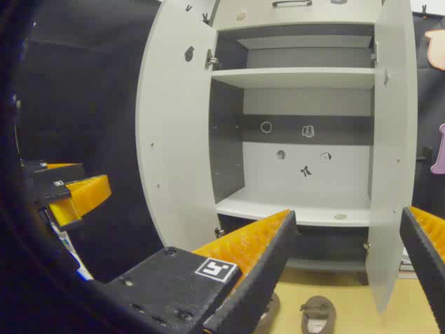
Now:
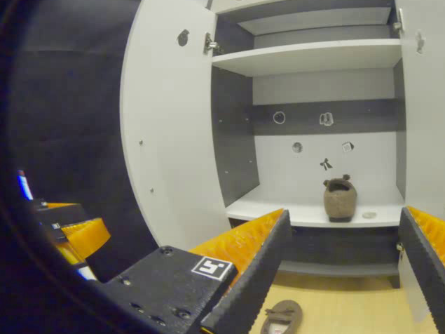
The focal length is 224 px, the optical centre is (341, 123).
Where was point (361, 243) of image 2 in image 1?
[332, 241]
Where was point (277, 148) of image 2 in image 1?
[262, 154]
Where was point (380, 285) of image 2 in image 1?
[349, 280]
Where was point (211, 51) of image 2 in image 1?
[212, 66]
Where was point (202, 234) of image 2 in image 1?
[199, 230]
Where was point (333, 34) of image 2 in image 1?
[320, 54]
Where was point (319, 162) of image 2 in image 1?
[299, 169]
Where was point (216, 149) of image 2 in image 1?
[211, 153]
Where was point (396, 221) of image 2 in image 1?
[368, 222]
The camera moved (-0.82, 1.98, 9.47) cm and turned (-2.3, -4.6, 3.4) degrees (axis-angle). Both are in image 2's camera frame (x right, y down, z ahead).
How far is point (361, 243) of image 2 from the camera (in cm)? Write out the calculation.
Match in image 1: (332, 241)
Lens distortion: too large to triangulate
Depth by eye ≈ 63.7 cm
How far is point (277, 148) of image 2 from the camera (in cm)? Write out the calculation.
Match in image 1: (262, 154)
Lens distortion: too large to triangulate
Depth by eye ≈ 76.9 cm
